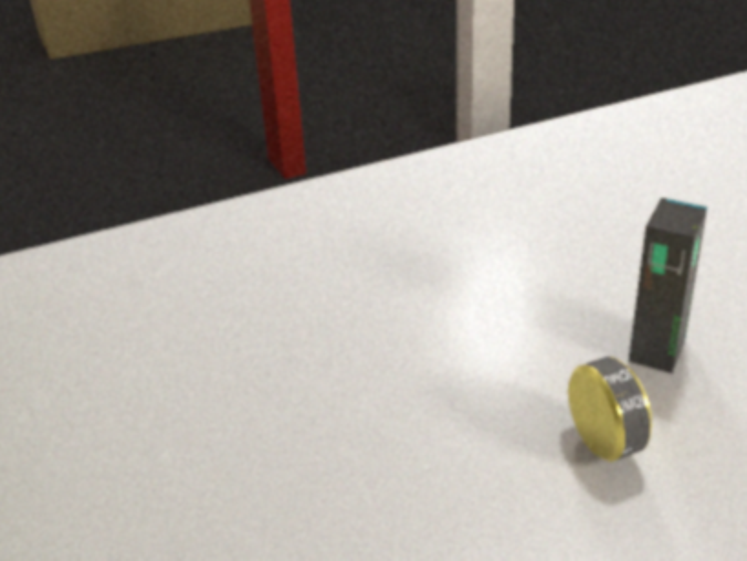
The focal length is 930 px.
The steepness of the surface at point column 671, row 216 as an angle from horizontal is 0°.
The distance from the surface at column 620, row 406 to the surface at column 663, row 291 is 5.7 inches.
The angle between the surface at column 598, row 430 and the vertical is 0°.
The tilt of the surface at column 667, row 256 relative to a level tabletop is 90°.
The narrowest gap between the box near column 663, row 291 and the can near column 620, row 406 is 3.1 inches.
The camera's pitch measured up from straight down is 55°.
